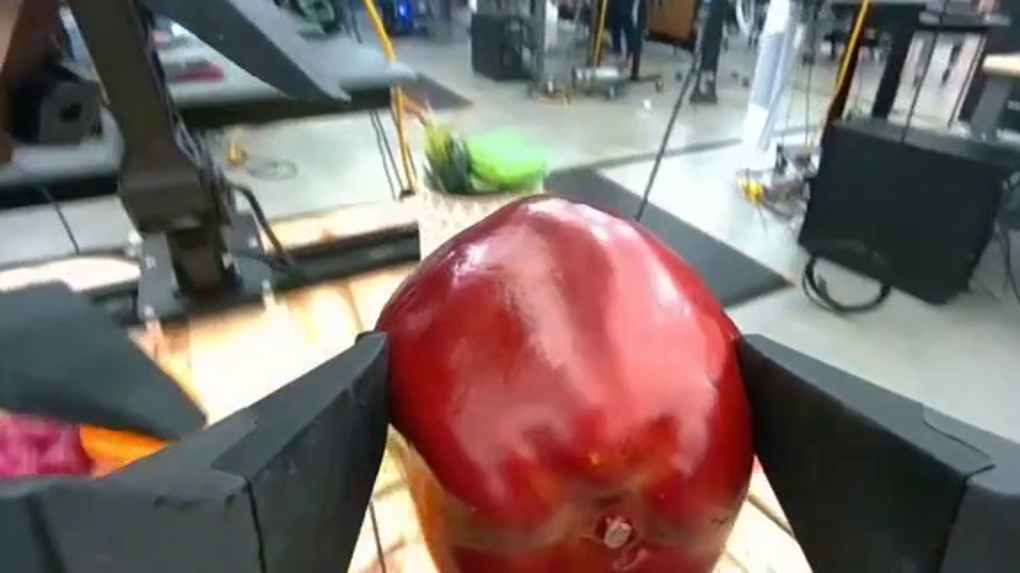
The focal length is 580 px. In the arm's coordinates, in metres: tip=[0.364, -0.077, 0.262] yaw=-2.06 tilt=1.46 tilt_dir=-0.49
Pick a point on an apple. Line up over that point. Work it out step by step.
Apple: at (557, 376)
Going straight down, the gripper lands at: (571, 355)
Error right in the picture: about -0.004 m
Error up in the picture: about -0.017 m
Picture right, in the arm's axes = (cos(yaw), sin(yaw)) = (cos(-2.06), sin(-2.06)) = (-0.470, -0.883)
Picture up, in the arm's axes = (-sin(yaw), cos(yaw)) = (0.883, -0.470)
Move = error right * picture right + error up * picture up = -0.004 * (-0.470, -0.883) + (-0.017) * (0.883, -0.470) = (-0.013, 0.012) m
New position = tip + move = (0.364, -0.077) + (-0.013, 0.012) = (0.351, -0.065) m
Length of the move = sqrt((-0.013)^2 + 0.012^2) = 0.018 m
Lined up before moving (within 0.02 m)? 0.018 < 0.02, so yes
